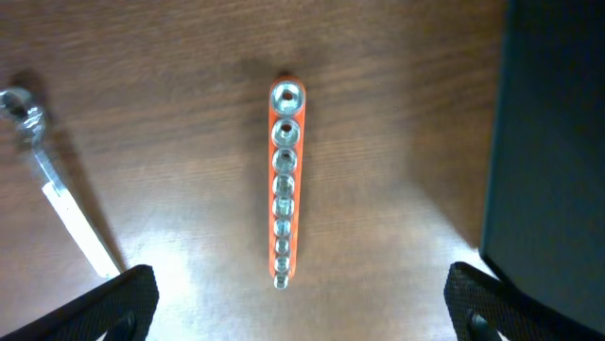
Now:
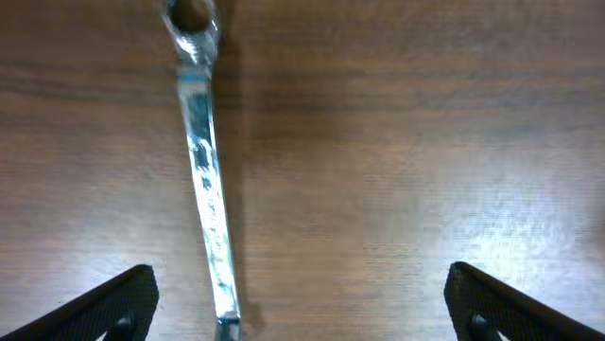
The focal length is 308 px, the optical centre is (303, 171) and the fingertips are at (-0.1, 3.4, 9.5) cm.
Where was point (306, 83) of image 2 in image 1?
[112, 132]
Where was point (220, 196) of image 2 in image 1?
[78, 213]
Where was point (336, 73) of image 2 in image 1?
[128, 122]
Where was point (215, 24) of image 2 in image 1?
[36, 108]
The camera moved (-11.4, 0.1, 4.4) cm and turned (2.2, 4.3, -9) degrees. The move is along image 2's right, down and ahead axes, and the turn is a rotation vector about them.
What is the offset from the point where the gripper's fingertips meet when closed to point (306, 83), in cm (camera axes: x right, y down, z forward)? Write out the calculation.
Match in image 1: (112, 132)
Lens distortion: small
With the camera's turn undone = (112, 132) rotated by (-2.2, -4.3, 9) degrees = (88, 110)
Parallax in x = 88 - 306 = -218 px
Pixels from centre = 88 - 303 = -215 px
Depth = (focal length * move right - pixels from centre * move ahead) / parallax = (308 * (-11.4) - (-215) * 4.4) / (-218) = (-3511.2 - (-946)) / (-218) = -2565.2 / (-218) = 11.8 cm
Right of the camera = (x - centre x) * depth / focal length = (306 - 303) * 11.8 / 308 = 0.1 cm
Down from the camera = (y - centre y) * depth / focal length = (83 - 171) * 11.8 / 308 = -3.4 cm
From the fingertips = (right, down, depth) - fingertips = (0.1, -3.4, 11.8) - (-0.1, 3.4, 9.5) = (0.2, -6.8, 2.3) cm
Would the fingertips close on that exact spot? no
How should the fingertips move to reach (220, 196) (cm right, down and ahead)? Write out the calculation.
Match in image 1: (78, 213)
Lens distortion: small
With the camera's turn undone = (78, 213) rotated by (-2.2, -4.3, 9) degrees = (34, 188)
Parallax in x = 34 - 220 = -186 px
Pixels from centre = 34 - 303 = -269 px
Depth = (focal length * move right - pixels from centre * move ahead) / parallax = (308 * (-11.4) - (-269) * 4.4) / (-186) = (-3511.2 - (-1183.6)) / (-186) = -2327.6 / (-186) = 12.5 cm
Right of the camera = (x - centre x) * depth / focal length = (220 - 303) * 12.5 / 308 = -3.4 cm
Down from the camera = (y - centre y) * depth / focal length = (196 - 171) * 12.5 / 308 = 1.0 cm
From the fingertips = (right, down, depth) - fingertips = (-3.4, 1.0, 12.5) - (-0.1, 3.4, 9.5) = (-3.3, -2.4, 3.0) cm
Would the fingertips close on that exact spot? no
